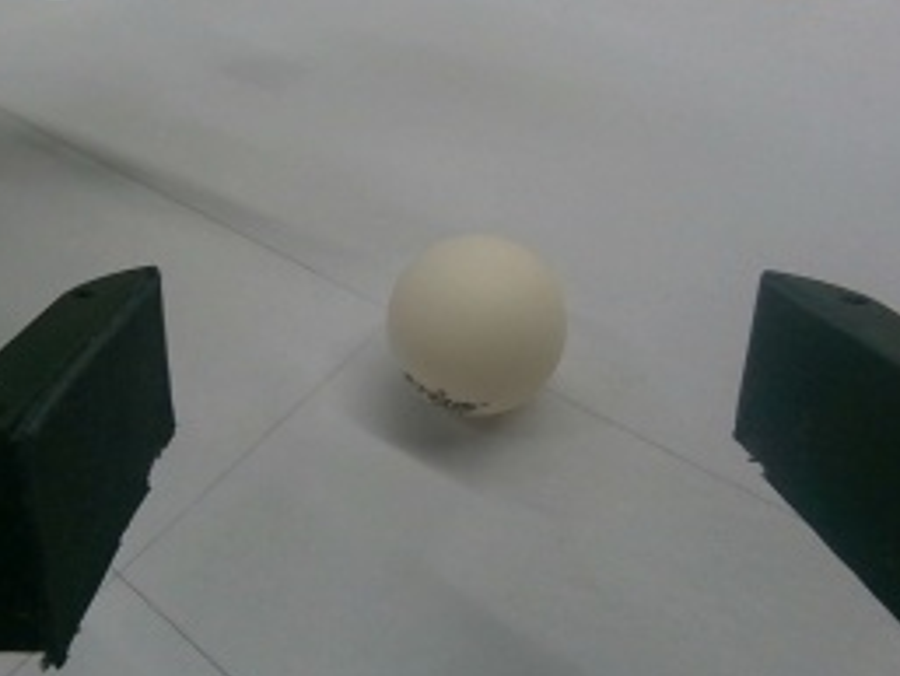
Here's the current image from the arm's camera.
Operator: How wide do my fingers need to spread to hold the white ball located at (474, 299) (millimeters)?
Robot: 37
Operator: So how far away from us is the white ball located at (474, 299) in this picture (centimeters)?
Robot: 15.6
